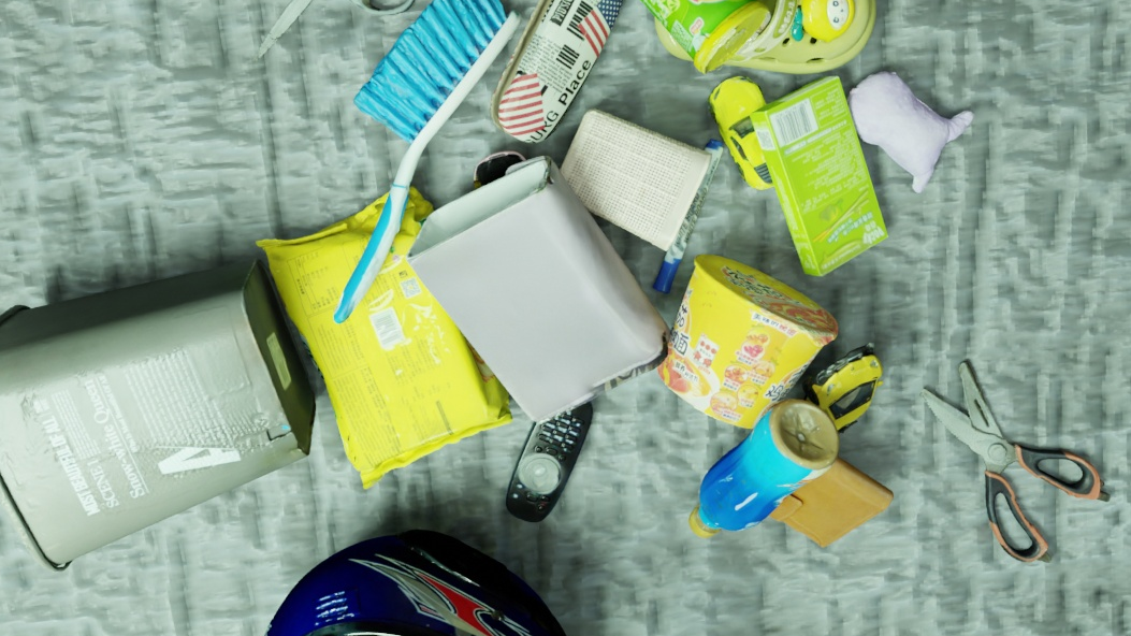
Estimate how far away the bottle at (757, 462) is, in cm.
86.0
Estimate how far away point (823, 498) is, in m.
0.90
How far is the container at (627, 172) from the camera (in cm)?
85.3
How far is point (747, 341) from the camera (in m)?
0.81
